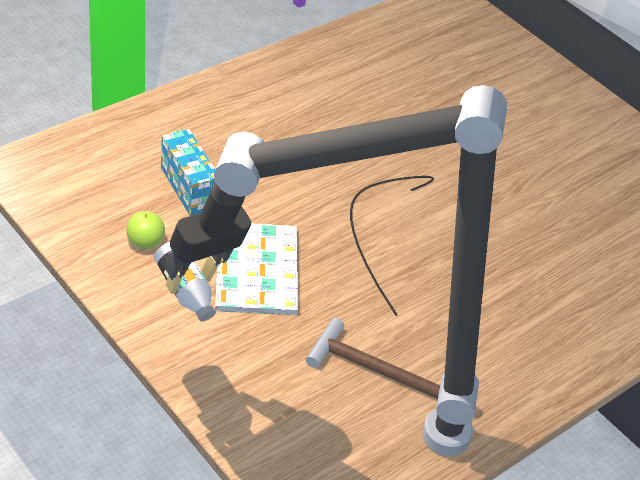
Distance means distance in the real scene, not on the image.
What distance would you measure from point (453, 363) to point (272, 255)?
0.551m

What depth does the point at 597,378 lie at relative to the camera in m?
2.349

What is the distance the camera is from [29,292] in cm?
359.2

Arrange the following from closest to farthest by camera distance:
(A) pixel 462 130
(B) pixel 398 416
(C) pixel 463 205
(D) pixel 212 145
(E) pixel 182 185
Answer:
(A) pixel 462 130, (C) pixel 463 205, (B) pixel 398 416, (E) pixel 182 185, (D) pixel 212 145

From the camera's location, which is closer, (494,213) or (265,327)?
(265,327)

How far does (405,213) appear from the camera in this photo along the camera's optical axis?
2615 mm

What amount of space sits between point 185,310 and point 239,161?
64.0 centimetres

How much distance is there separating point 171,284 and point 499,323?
70.7cm

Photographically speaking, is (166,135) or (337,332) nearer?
(337,332)

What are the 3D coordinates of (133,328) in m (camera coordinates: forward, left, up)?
(2.319, 0.344, -0.163)

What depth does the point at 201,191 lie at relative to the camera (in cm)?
250.1

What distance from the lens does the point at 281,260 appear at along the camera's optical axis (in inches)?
96.87

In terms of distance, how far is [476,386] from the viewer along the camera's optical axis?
83.94 inches

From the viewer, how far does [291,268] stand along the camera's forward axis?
8.031 feet

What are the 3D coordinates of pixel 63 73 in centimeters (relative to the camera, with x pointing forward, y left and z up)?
(430.9, 87.9, 57.1)

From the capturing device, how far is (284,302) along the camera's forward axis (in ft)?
7.818

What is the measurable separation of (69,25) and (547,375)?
2.734m
